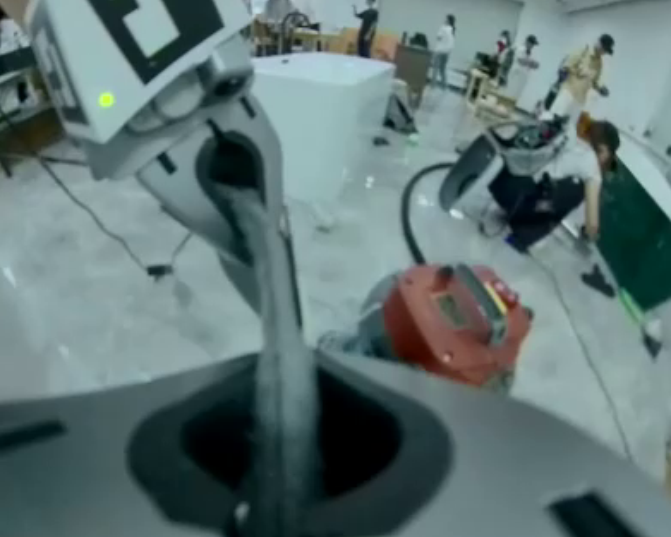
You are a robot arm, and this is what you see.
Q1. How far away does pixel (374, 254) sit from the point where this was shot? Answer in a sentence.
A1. The z-distance from the camera to pixel (374, 254) is 1.062 meters.

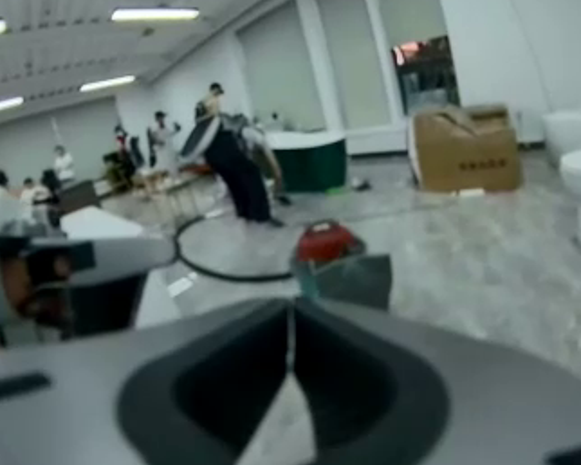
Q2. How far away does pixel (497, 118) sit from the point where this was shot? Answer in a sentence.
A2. The z-distance from the camera to pixel (497, 118) is 1.906 meters.

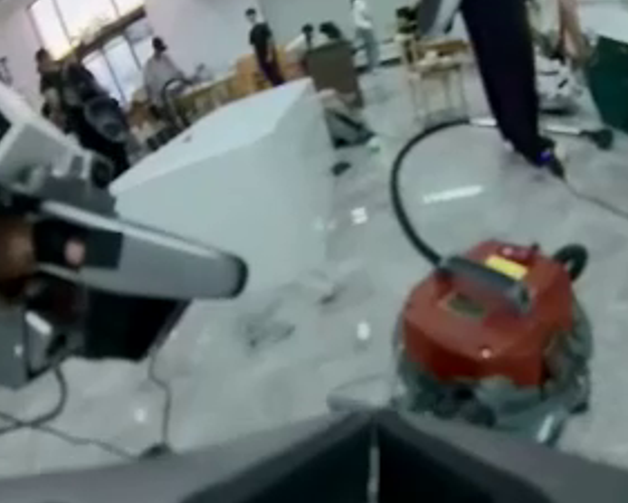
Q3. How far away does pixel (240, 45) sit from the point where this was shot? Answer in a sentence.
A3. The z-distance from the camera to pixel (240, 45) is 6.217 meters.

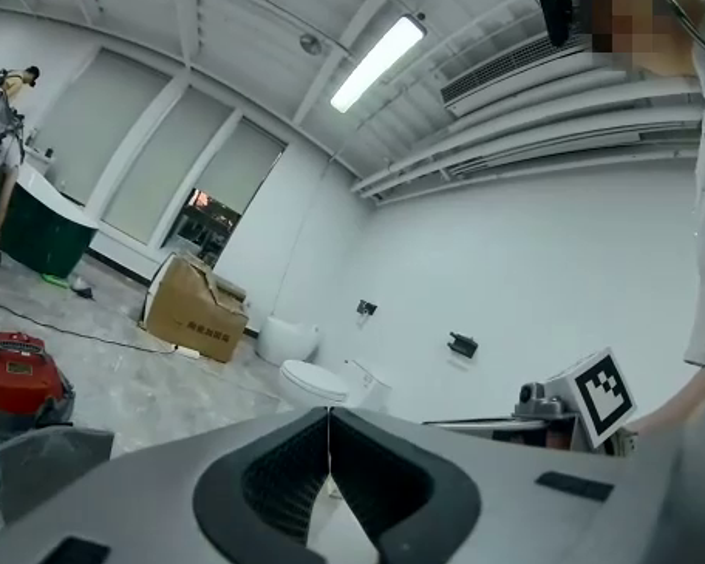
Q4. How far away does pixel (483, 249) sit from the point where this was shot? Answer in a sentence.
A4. The z-distance from the camera to pixel (483, 249) is 1.669 meters.

